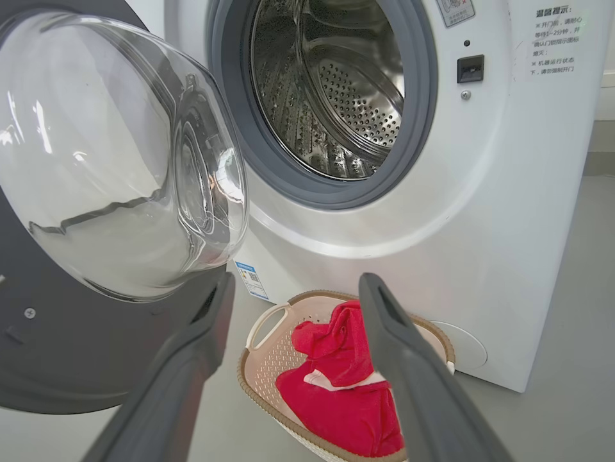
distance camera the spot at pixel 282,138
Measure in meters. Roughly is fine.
The distance from the camera to the spot at pixel 282,138 is 0.57 meters.

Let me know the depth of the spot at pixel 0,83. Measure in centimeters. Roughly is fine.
In camera coordinates, the spot at pixel 0,83 has a depth of 19 centimeters.

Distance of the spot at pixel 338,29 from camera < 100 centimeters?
Yes.

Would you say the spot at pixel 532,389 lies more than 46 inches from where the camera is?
No.

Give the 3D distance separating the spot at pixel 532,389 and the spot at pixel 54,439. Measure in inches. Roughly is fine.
The spot at pixel 532,389 and the spot at pixel 54,439 are 35 inches apart.

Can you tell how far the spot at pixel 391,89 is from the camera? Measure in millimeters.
The spot at pixel 391,89 appears at a camera distance of 662 millimeters.

